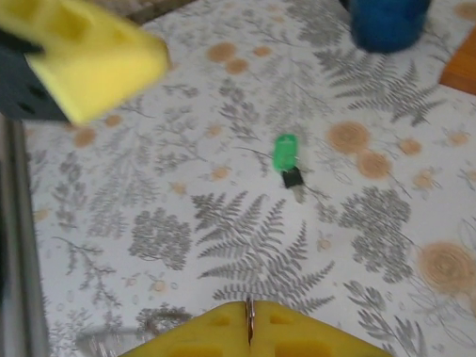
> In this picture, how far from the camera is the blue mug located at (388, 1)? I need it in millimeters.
About 360 millimeters.
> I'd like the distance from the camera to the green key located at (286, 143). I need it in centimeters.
Close to 36.4 centimeters.
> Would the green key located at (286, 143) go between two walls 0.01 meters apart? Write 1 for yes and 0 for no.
0
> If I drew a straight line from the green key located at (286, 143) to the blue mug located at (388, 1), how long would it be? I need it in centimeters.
roughly 17.3 centimeters
